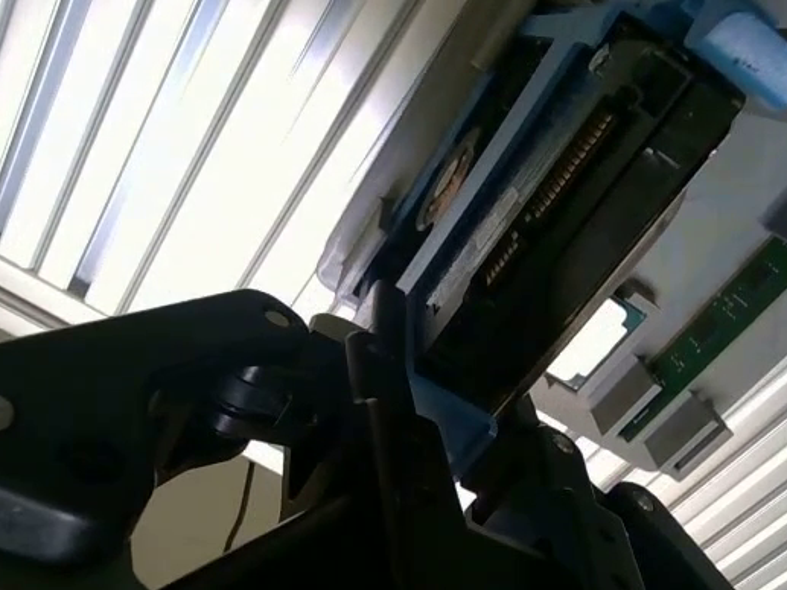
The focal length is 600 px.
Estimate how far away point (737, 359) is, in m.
0.28
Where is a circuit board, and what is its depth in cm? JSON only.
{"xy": [777, 265], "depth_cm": 24.3}
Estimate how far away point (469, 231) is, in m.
0.14
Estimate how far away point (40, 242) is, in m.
0.26
